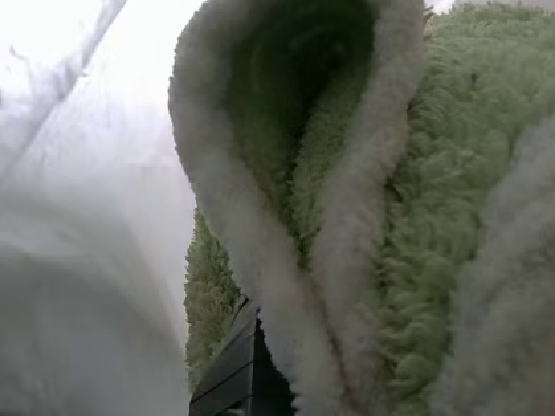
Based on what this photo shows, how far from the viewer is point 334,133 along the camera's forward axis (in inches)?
2.64

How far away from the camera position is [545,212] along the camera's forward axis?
5.1cm

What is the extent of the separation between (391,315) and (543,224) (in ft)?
0.057

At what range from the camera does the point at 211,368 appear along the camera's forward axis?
7.0 cm

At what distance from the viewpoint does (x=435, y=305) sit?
0.175 ft

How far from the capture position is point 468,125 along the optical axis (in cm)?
5.8

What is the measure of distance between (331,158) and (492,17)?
0.033m

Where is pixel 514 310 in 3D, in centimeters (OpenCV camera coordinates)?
(2.3, 1.0, 5.0)

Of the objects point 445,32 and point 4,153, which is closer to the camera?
point 445,32

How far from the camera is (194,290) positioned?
10.9 centimetres

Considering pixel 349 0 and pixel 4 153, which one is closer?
pixel 349 0

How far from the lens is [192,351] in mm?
108

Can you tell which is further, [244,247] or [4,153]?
[4,153]

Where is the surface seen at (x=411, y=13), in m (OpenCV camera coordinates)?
(0.016, -0.023, 0.062)

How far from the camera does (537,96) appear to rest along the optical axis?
0.058 meters

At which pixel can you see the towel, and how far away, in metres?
(417, 244), 0.055 metres

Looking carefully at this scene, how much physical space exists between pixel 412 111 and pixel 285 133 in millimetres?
19

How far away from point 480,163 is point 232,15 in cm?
3.3
